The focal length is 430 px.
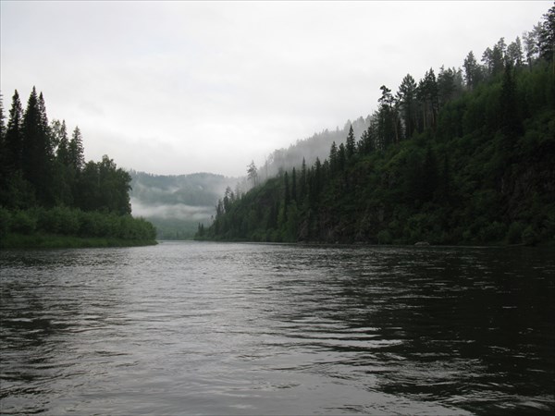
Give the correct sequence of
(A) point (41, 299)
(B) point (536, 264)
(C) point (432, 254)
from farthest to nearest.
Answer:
(C) point (432, 254), (B) point (536, 264), (A) point (41, 299)

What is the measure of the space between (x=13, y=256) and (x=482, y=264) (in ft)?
191

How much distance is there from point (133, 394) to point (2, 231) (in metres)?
83.8

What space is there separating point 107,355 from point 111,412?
4.45 meters

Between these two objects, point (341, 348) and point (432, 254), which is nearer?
point (341, 348)

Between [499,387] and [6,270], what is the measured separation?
136ft

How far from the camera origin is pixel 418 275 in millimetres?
34219

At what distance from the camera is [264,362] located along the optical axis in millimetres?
11711

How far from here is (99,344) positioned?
13891 millimetres

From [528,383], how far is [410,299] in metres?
12.3

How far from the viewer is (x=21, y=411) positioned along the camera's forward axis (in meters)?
8.43

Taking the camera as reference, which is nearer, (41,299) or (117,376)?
(117,376)

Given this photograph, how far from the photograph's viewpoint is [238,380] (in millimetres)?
10273

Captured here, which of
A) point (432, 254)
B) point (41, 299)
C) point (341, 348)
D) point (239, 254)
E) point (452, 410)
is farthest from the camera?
point (239, 254)

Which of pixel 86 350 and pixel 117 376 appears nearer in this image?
pixel 117 376

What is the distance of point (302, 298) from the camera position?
2377 centimetres

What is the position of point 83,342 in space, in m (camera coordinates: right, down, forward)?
(-6.32, 4.39, 14.11)

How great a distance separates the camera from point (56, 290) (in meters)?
26.7

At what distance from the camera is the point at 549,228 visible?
77.7 m

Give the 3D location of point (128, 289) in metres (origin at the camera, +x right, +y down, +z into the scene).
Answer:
(-9.66, 5.29, 27.98)

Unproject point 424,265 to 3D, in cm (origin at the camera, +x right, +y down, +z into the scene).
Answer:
(1449, 571, 4278)

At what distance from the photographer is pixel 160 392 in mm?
9484

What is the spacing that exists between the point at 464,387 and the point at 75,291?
2374 centimetres
